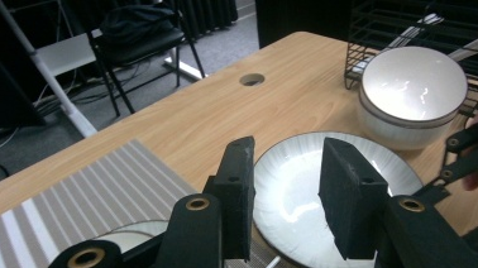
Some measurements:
- Set the gripper width for the white bowl at [414, 89]: how wide is it? [millimetres] Tell me briefly.
- roughly 115 mm
